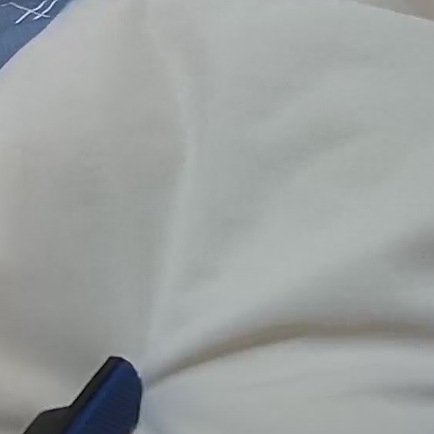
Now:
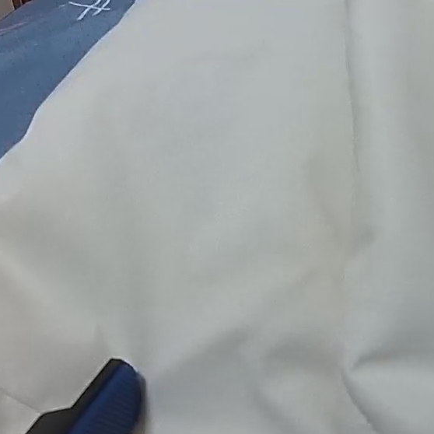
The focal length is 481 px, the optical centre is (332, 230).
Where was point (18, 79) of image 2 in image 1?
out of view
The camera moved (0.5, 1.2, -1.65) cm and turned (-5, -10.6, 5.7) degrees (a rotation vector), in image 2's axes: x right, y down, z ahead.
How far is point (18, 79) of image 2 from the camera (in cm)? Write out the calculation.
In image 1: out of view, so can't triangulate
Estimated depth ~ 25.2 cm
